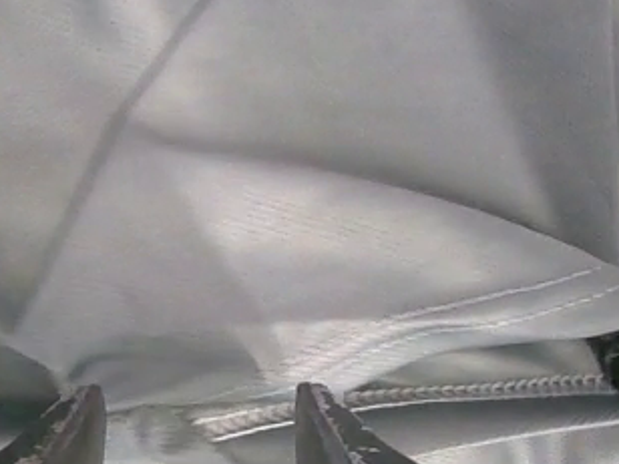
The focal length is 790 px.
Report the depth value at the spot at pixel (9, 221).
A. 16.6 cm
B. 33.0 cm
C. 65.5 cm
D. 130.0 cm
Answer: A
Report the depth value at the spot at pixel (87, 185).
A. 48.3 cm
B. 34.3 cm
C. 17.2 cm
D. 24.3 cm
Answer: C
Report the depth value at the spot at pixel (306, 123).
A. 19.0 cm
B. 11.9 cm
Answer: A
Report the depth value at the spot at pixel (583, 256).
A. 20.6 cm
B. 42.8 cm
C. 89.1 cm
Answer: A
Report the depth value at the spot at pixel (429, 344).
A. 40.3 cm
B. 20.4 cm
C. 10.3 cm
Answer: B
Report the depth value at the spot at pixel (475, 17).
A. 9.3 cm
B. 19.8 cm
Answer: B
